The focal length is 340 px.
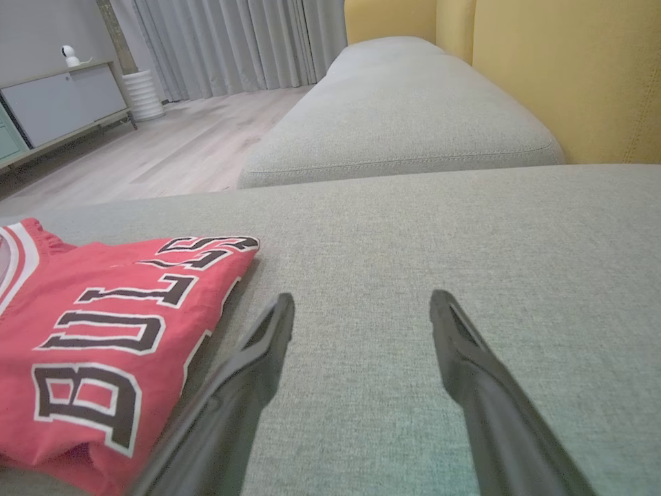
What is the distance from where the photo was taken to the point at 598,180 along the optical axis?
1.003 ft

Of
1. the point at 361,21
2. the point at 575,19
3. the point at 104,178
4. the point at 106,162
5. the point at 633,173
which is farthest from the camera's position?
the point at 361,21

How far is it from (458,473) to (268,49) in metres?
3.853

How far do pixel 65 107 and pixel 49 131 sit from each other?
22.4 cm

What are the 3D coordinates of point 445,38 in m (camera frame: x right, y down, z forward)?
(0.615, -1.122, 1.847)

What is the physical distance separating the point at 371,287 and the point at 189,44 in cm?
403.9

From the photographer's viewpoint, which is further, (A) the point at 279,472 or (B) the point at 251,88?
(B) the point at 251,88

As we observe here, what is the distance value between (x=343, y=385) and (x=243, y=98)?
3.555 m

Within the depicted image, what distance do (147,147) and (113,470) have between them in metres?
2.494

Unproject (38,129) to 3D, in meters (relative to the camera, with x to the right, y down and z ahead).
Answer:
(-1.661, -0.674, 2.054)

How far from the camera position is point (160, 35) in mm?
3451

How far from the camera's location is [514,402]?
0.063 metres

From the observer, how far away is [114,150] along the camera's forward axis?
2.369 meters

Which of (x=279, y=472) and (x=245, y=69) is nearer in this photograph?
(x=279, y=472)

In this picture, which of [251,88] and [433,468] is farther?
[251,88]

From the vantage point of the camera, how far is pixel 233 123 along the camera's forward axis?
2.506 meters

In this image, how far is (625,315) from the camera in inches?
6.45

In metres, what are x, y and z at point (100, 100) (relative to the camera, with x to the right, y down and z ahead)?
(-1.589, -1.018, 2.511)

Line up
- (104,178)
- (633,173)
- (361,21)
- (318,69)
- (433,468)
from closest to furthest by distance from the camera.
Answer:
1. (433,468)
2. (633,173)
3. (104,178)
4. (361,21)
5. (318,69)

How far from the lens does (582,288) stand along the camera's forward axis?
18.5 centimetres

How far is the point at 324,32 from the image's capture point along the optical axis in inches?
127.38

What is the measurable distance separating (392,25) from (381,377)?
2809 millimetres

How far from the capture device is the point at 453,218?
10.62 inches
